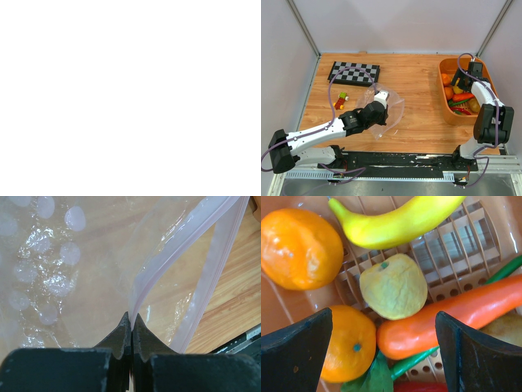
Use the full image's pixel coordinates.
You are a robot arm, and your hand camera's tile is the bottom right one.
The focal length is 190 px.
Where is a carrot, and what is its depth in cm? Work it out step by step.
Location: (470, 309)
Edges: (466, 292), (480, 327)
Size in pixels = √((480 − 466)² + (327 − 292)²) = 38 px
Real size ≈ 3.4 cm
Distance from the camera = focal length × real size / size in pixels = 190 × 3.4 / 38 = 17.0 cm
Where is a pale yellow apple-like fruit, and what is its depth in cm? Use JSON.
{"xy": [393, 292], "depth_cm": 15.9}
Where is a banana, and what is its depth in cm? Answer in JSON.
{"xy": [404, 216], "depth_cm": 16.4}
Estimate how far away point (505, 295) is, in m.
0.156
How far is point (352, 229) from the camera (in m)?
0.178
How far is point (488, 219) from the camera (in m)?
0.187
